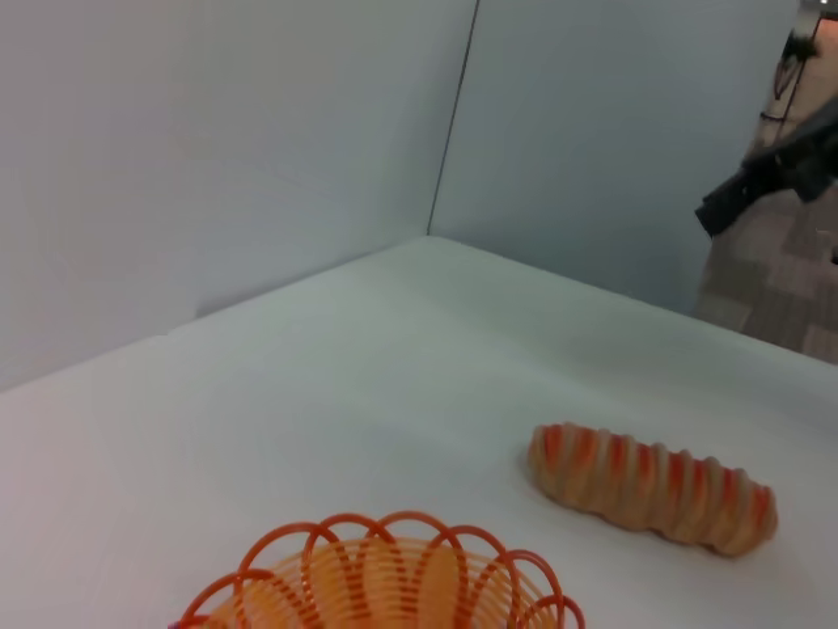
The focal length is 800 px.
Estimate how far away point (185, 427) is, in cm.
45.5
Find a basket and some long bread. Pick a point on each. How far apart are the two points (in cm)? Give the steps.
Basket: pixel (380, 582), depth: about 32.6 cm
Long bread: pixel (652, 488), depth: about 43.1 cm
Difference across the image: about 14.3 cm
Depth difference = 43.1 - 32.6 = 10.5 cm
Distance = sqrt(difference across the image^2 + depth difference^2) = sqrt(14.3^2 + 10.5^2) = 17.7 cm
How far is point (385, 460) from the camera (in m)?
0.461
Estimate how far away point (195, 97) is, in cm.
50.7
